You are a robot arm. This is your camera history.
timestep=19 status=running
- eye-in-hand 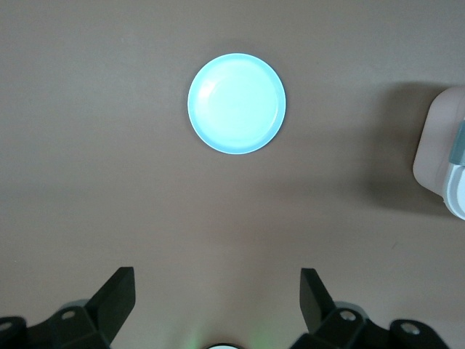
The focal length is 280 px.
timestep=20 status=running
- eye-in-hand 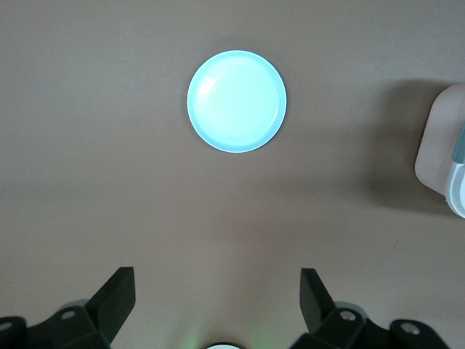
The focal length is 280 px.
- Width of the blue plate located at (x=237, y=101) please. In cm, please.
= 18.8
